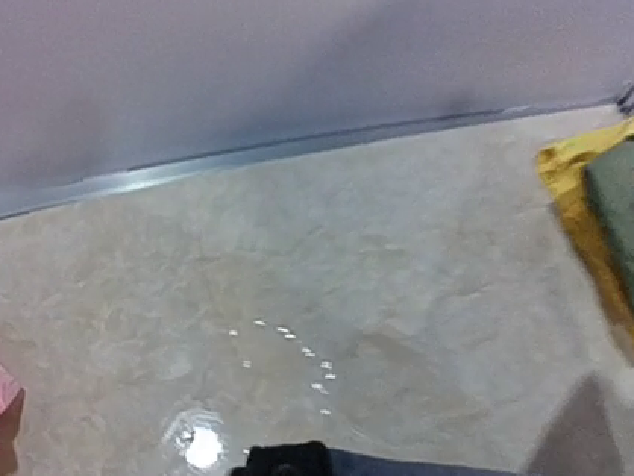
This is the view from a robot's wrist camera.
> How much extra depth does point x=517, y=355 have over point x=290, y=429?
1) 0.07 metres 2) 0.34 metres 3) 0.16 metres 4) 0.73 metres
1
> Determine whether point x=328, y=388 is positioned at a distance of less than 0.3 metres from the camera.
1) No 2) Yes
1
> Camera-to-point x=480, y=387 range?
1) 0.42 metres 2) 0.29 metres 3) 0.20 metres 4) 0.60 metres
1
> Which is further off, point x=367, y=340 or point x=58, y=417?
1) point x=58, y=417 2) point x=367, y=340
2
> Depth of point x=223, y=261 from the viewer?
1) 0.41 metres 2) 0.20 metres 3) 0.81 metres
1
